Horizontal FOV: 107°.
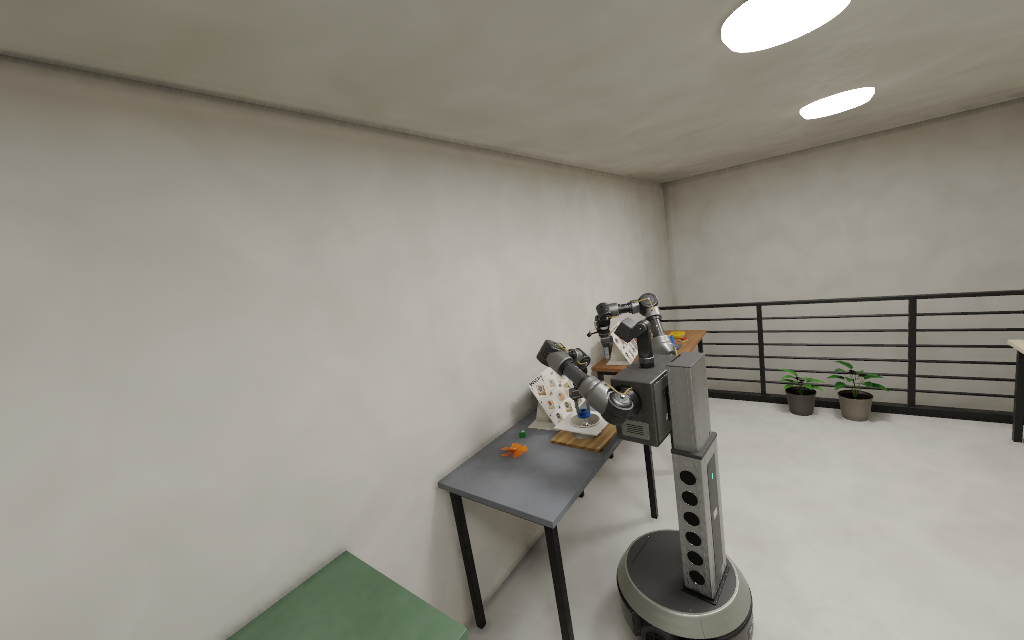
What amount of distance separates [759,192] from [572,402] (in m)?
3.594

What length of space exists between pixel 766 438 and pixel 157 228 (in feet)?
12.605

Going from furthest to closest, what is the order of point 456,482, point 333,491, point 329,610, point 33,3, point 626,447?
point 626,447 > point 456,482 > point 333,491 > point 329,610 > point 33,3

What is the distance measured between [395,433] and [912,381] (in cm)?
395.6

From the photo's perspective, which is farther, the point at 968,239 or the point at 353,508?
the point at 968,239

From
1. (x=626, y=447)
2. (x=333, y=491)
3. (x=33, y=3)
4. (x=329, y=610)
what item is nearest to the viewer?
(x=33, y=3)

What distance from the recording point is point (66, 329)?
894 millimetres

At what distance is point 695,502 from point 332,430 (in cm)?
141.8

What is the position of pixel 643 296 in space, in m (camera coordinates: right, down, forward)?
(0.706, -0.126, 2.049)

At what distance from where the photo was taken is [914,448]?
2.677 meters

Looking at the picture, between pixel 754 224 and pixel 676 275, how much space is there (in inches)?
39.52

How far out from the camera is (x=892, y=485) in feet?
7.770

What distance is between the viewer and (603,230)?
3.323 meters

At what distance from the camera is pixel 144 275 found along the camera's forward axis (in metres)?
1.003

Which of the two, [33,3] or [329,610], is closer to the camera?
[33,3]

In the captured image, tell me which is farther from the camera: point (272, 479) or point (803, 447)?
point (803, 447)

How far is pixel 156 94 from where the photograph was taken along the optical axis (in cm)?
103.1

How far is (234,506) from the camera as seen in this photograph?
1.145 metres

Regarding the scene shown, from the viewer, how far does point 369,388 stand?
4.948ft

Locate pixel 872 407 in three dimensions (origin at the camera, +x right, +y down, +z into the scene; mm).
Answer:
(3037, 737, 3214)

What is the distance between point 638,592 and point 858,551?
1270mm

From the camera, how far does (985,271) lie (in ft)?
11.083

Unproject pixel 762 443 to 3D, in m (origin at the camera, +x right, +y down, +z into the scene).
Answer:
(1.987, 0.980, 3.026)
